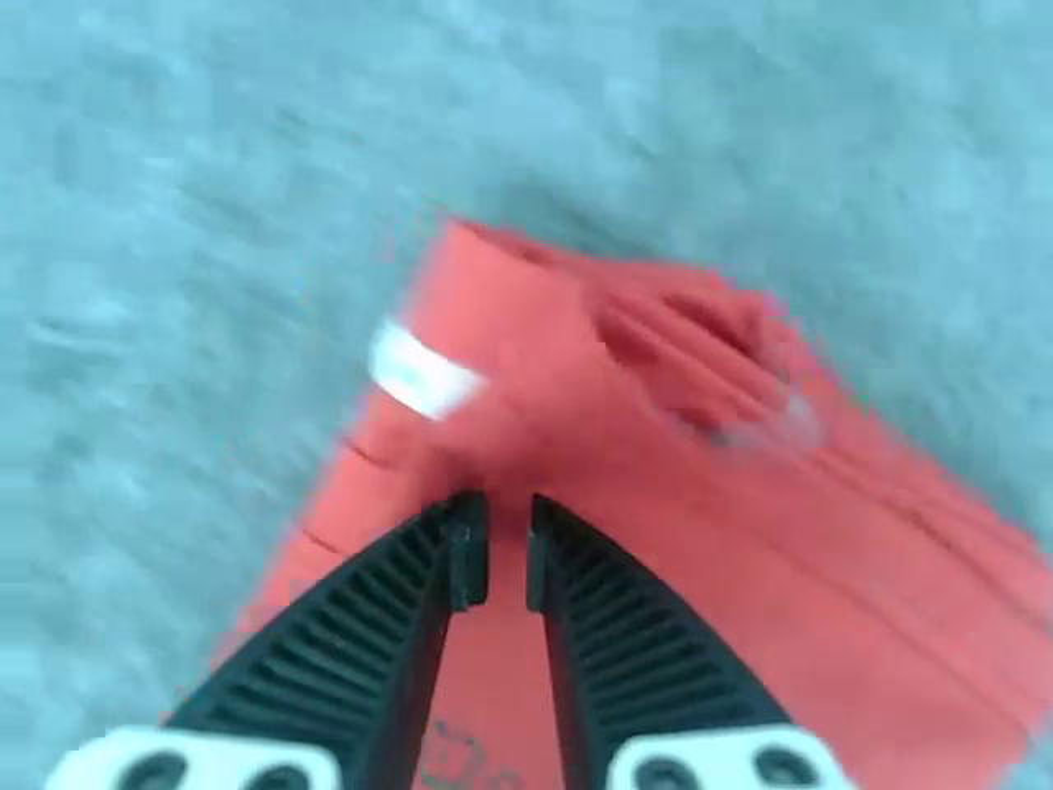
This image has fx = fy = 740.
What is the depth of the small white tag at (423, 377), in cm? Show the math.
Physical size ≈ 1.9 cm
Edge pixels: (373, 346), (462, 402)
Size in the image = sqrt((462 - 373)^2 + (402 - 346)^2) = 105 px
Distance = focal length * physical size / size in the image = 740 * 1.9 / 105 = 13.4 cm
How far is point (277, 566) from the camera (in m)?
0.13
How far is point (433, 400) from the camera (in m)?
0.13
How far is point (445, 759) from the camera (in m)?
0.14
